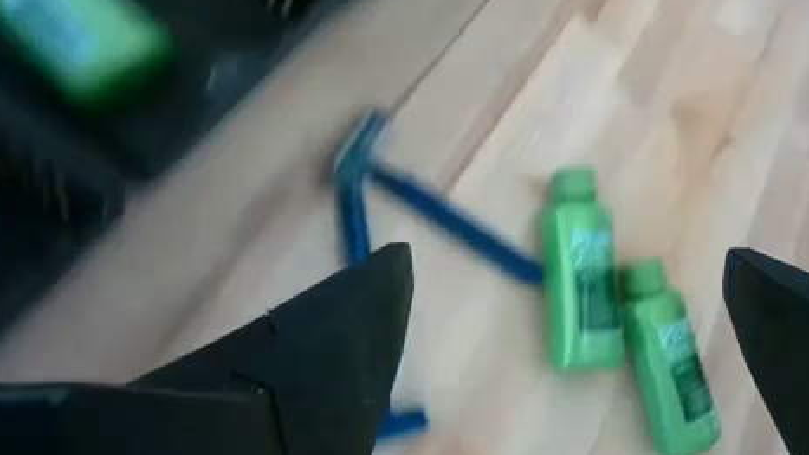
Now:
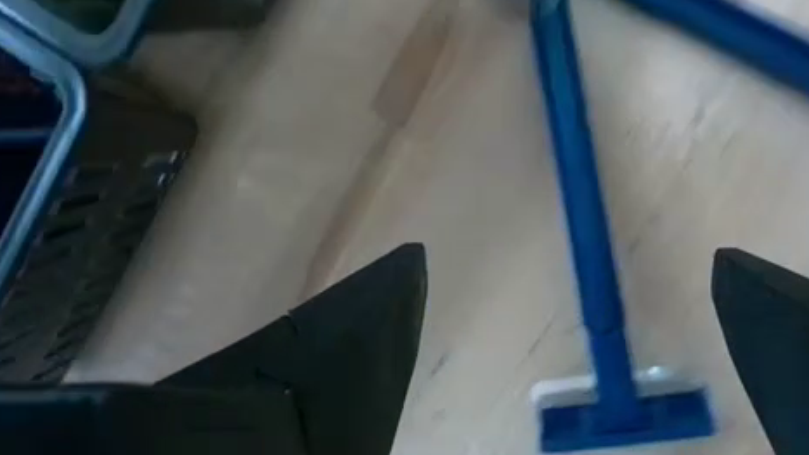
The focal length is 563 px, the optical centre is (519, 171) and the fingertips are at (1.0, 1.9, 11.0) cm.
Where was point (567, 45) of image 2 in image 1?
[360, 208]
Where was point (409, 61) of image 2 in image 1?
[255, 211]
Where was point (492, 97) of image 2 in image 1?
[308, 238]
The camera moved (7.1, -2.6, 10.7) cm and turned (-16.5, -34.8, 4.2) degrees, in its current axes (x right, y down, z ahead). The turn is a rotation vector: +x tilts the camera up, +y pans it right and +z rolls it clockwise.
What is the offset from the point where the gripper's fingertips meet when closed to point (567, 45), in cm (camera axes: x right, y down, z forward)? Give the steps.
Match in image 1: (360, 208)
Lens distortion: small
Without the rotation = (360, 208) rotated by (16.5, 34.8, -4.2) degrees = (713, 36)
Disparity in x = 713 - 567 = 146 px
Pixels from centre = 713 - 519 = 194 px
Depth = (focal length * move right - pixels from centre * move ahead) / disparity = (563 * 7.1 - 194 * 10.7) / 146 = (3997.3 - 2075.8) / 146 = 1921.5 / 146 = 13.2 cm
Right of the camera = (x - centre x) * depth / focal length = (567 - 519) * 13.2 / 563 = 1.1 cm
Down from the camera = (y - centre y) * depth / focal length = (45 - 171) * 13.2 / 563 = -3.0 cm
From the fingertips = (right, down, depth) - fingertips = (1.1, -3.0, 13.2) - (1.0, 1.9, 11.0) = (0.1, -4.9, 2.2) cm
Between the fingers? no
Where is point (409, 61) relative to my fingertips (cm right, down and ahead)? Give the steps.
Match in image 1: (255, 211)
Lens distortion: small
Without the rotation = (255, 211) rotated by (16.5, 34.8, -4.2) degrees = (613, 51)
Disparity in x = 613 - 409 = 204 px
Pixels from centre = 613 - 519 = 94 px
Depth = (focal length * move right - pixels from centre * move ahead) / disparity = (563 * 7.1 - 94 * 10.7) / 204 = (3997.3 - 1005.8) / 204 = 2991.5 / 204 = 14.7 cm
Right of the camera = (x - centre x) * depth / focal length = (409 - 519) * 14.7 / 563 = -2.9 cm
Down from the camera = (y - centre y) * depth / focal length = (61 - 171) * 14.7 / 563 = -2.9 cm
From the fingertips = (right, down, depth) - fingertips = (-2.9, -2.9, 14.7) - (1.0, 1.9, 11.0) = (-3.9, -4.8, 3.7) cm
Between the fingers? no
